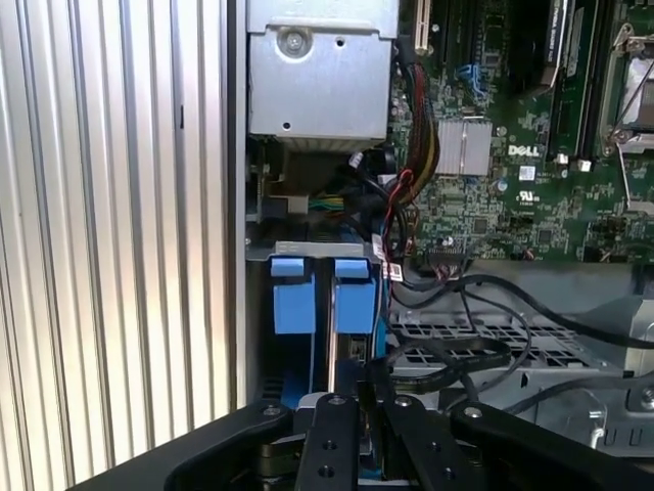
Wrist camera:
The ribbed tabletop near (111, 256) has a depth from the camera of 14 inches.
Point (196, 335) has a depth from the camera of 14 inches.
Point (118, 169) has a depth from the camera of 13 inches.
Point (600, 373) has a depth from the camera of 11 inches.
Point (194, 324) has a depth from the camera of 14 inches.
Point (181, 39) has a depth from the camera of 13 inches.
